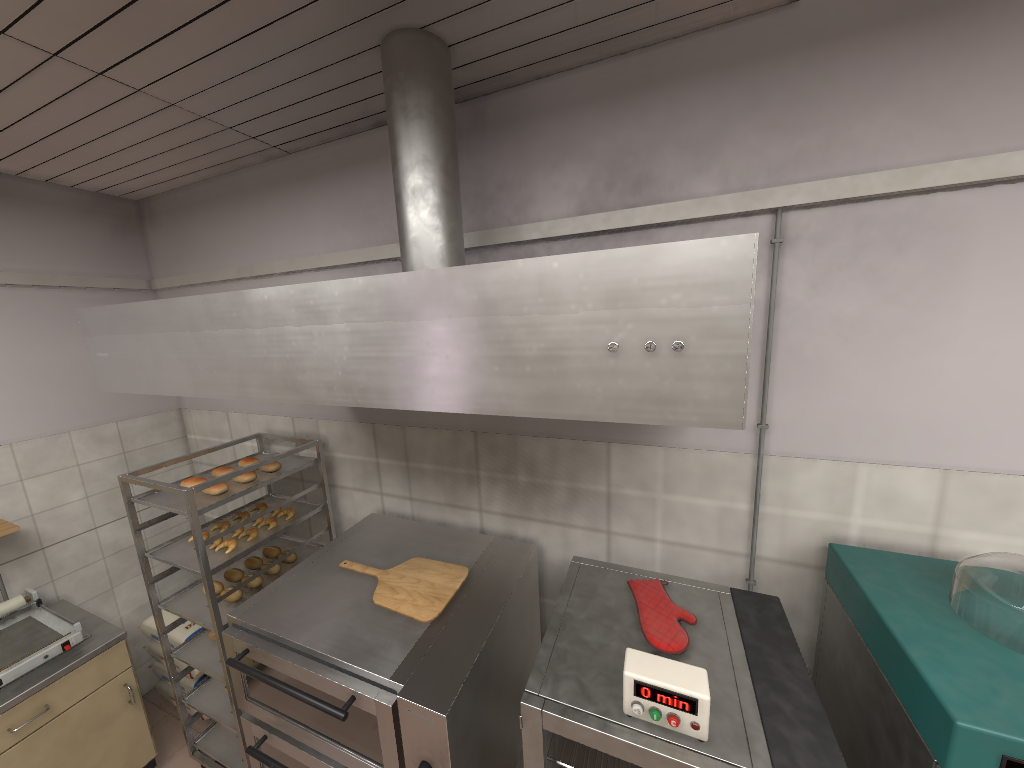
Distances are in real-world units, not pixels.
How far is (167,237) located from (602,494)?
2950 millimetres

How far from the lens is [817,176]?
1094 mm

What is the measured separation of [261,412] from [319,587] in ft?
4.186

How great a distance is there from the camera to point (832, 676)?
116.9 centimetres

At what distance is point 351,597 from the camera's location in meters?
1.395

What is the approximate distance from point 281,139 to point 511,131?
1.084 metres

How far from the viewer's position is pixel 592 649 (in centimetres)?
110.8

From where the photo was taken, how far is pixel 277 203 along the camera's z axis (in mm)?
1895

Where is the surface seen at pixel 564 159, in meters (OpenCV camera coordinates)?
(0.192, -0.819, 1.344)

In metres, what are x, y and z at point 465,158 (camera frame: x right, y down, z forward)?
(-0.187, -0.907, 1.482)

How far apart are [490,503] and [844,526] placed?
1319mm

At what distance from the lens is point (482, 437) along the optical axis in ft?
5.552

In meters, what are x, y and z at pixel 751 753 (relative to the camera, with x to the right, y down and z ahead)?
(0.540, 0.834, 0.832)

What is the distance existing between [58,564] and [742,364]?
133.77 inches

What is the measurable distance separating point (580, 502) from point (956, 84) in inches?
65.51

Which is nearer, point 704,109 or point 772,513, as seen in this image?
point 704,109

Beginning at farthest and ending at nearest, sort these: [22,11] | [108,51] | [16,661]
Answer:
[16,661] > [108,51] > [22,11]

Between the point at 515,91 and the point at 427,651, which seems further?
the point at 515,91

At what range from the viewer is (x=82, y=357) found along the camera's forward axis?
83.65 inches

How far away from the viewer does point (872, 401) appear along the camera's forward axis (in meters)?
1.144

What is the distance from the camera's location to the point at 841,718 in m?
1.107

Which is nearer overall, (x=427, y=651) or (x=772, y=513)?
(x=427, y=651)

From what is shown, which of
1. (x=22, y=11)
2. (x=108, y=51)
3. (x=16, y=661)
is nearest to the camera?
(x=22, y=11)
